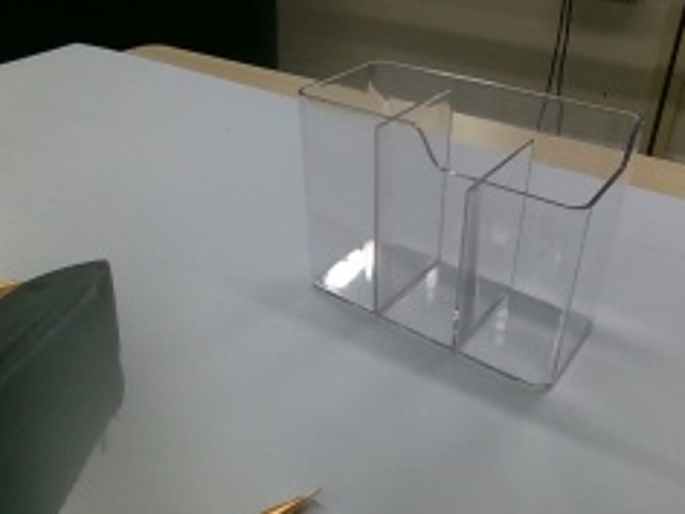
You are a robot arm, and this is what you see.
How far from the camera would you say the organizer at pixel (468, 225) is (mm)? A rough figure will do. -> 234 mm
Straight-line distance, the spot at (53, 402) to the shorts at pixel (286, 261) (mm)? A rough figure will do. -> Shorts not found
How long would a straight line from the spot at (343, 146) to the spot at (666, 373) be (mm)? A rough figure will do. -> 165 mm
